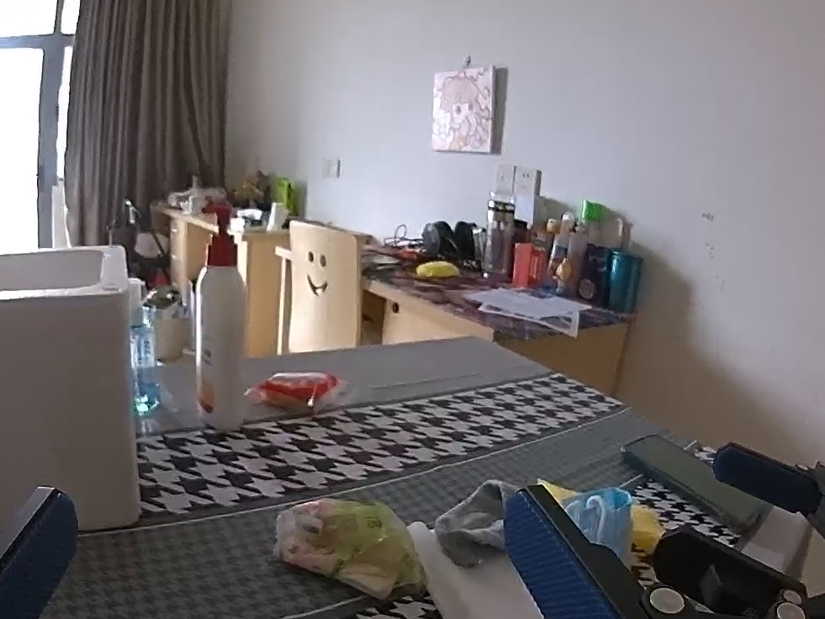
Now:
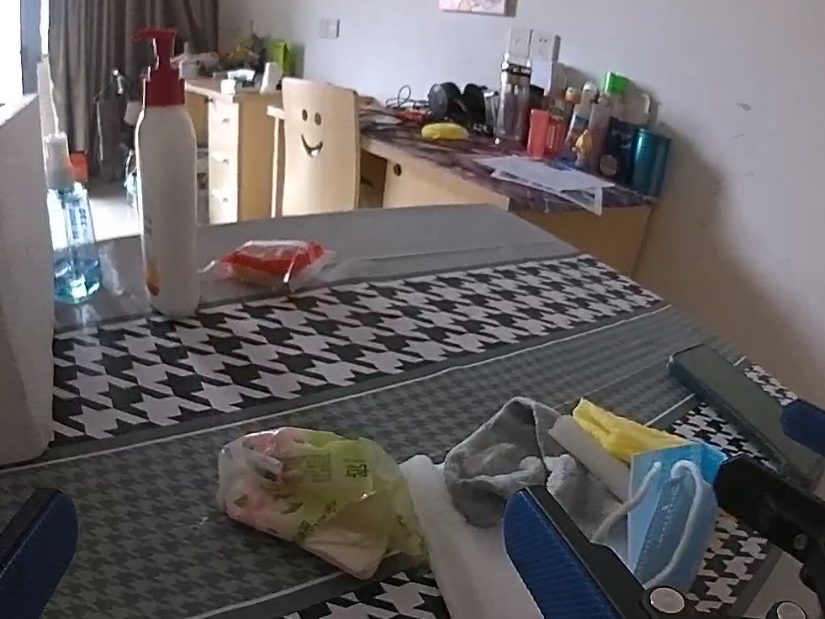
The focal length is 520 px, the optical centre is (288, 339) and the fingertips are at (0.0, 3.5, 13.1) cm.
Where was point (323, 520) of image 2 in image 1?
[352, 558]
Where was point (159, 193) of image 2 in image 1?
[218, 333]
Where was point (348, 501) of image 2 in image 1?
[370, 544]
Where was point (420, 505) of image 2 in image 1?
[419, 548]
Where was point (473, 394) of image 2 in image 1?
[457, 484]
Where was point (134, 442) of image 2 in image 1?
[207, 516]
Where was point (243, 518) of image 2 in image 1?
[294, 561]
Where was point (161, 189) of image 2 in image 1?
[219, 329]
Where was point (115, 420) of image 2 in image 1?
[188, 501]
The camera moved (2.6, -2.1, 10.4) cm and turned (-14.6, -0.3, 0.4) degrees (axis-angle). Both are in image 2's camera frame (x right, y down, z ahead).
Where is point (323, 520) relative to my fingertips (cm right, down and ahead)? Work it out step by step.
In image 1: (352, 558)
Lens distortion: too large to triangulate
Depth ~ 19.9 cm
Right of the camera ~ 1.4 cm
Down from the camera ~ 7.2 cm
Offset = (right, down, depth) - fingertips = (1.4, 7.2, 19.9) - (0.0, 3.5, 13.1) = (1.4, 3.7, 6.8) cm
Would closing now pinch that exact spot? no
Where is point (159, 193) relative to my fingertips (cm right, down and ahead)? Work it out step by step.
In image 1: (218, 333)
Lens distortion: too large to triangulate
Depth ~ 31.8 cm
Right of the camera ~ -8.3 cm
Down from the camera ~ -9.4 cm
Offset = (right, down, depth) - fingertips = (-8.3, -9.4, 31.8) - (0.0, 3.5, 13.1) = (-8.3, -12.9, 18.7) cm
Would closing now pinch that exact spot? no
